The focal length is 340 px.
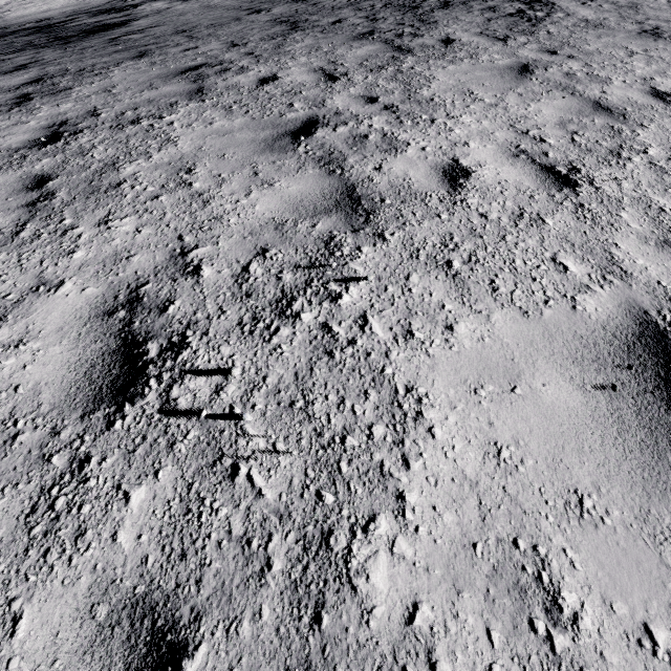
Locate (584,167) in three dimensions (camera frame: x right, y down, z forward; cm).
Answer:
(260, -176, 350)

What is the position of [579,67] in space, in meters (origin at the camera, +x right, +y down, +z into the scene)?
(4.00, -4.40, 5.51)

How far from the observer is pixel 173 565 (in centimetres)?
134

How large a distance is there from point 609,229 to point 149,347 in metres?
3.64

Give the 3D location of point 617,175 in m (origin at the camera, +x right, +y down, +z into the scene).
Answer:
(2.86, -1.62, 3.41)

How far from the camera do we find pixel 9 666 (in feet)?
3.82

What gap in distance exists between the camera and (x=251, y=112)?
449 cm

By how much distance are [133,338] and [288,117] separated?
12.0 ft

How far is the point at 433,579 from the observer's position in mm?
1309

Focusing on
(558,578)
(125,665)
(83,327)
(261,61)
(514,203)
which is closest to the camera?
(125,665)

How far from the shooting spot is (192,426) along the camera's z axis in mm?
1706

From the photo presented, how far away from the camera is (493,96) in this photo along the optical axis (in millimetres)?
4715

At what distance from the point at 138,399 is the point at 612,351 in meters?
2.74

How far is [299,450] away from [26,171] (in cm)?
424

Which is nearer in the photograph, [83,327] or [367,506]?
[367,506]

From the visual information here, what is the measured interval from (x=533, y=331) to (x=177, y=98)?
5.85 metres

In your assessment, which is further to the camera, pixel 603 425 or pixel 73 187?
pixel 73 187

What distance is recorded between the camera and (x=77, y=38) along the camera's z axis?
1132cm

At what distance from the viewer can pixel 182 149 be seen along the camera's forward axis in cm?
375

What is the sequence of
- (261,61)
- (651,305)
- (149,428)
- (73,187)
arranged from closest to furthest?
(149,428)
(651,305)
(73,187)
(261,61)

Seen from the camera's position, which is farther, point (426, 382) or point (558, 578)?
point (426, 382)

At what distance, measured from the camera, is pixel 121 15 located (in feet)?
54.3

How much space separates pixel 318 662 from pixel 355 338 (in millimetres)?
1440
